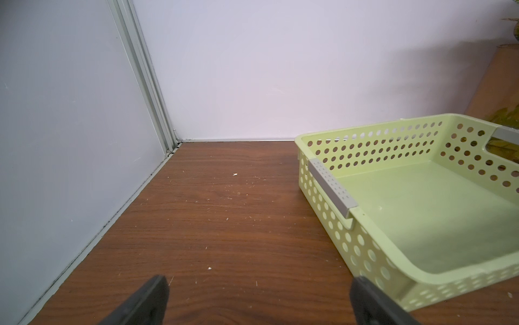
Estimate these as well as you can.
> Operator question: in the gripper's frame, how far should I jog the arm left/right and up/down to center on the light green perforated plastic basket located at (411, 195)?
Right 23.6 centimeters, down 6.8 centimeters.
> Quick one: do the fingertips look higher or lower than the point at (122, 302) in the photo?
Higher.
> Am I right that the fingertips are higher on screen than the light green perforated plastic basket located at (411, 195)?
No.
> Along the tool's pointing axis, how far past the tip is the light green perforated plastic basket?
17.5 centimeters.
